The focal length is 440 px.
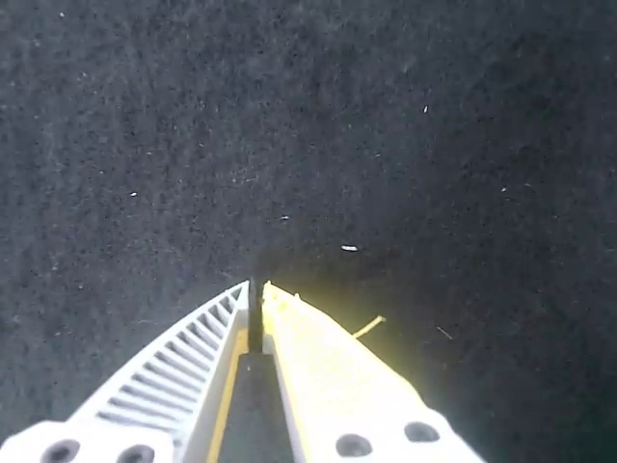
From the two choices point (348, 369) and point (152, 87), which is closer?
point (348, 369)

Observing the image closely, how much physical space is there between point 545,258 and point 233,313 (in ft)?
0.300

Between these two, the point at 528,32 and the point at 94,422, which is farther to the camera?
the point at 528,32

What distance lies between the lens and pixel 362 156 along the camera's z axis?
0.134m

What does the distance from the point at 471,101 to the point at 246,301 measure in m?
0.090

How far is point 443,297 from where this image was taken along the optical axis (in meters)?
0.131

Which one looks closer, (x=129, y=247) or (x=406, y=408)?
(x=406, y=408)

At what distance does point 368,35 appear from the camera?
136mm

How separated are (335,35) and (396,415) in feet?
0.361

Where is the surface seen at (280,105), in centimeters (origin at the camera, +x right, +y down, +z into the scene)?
(-0.5, -3.7, 13.7)

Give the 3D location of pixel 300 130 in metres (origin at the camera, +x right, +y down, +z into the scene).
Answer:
(0.001, -0.029, 0.136)

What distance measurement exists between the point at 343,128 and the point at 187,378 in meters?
0.085

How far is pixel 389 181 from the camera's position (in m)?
0.133

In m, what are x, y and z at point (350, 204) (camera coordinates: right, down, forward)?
(0.016, -0.007, 0.134)

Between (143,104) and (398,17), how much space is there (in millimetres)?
84

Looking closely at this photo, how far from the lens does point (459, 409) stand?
128 millimetres

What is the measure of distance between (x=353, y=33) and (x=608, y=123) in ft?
0.266

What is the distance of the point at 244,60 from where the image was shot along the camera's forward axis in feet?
0.453

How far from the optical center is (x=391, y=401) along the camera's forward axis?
79mm

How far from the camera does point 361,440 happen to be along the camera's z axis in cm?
7.1

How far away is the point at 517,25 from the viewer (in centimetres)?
13.4
